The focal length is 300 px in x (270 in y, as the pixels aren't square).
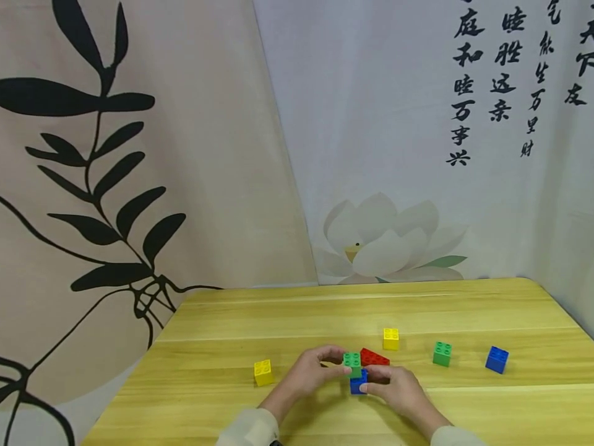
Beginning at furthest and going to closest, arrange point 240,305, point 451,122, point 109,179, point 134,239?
point 240,305 > point 134,239 > point 109,179 > point 451,122

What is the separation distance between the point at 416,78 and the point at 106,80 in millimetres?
578

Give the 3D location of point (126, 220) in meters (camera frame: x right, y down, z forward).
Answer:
(-0.367, -0.005, 0.707)

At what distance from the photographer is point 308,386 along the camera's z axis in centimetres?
47.8

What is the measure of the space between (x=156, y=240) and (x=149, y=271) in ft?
0.28

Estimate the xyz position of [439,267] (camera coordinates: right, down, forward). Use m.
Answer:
(0.398, 0.138, 0.780)

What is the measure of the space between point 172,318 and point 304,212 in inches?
18.12

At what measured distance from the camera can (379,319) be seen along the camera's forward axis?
70.4 centimetres

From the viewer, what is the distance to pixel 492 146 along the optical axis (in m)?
0.58

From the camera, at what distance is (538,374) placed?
511 mm

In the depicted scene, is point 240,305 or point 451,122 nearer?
point 451,122

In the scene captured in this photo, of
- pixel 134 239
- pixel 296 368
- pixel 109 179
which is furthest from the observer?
pixel 134 239

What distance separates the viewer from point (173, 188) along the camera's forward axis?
73.0 centimetres

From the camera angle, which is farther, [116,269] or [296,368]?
[116,269]

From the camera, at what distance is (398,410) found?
0.46m

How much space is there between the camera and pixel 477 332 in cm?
62.0

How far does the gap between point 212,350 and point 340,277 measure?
1.213ft

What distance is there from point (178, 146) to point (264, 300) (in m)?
0.47

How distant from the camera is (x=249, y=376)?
2.064 ft

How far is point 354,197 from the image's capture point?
69.1 centimetres

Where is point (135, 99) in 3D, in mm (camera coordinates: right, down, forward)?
(-302, -260, 613)

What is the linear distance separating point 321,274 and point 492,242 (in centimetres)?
46.6

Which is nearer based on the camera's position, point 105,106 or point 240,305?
point 105,106
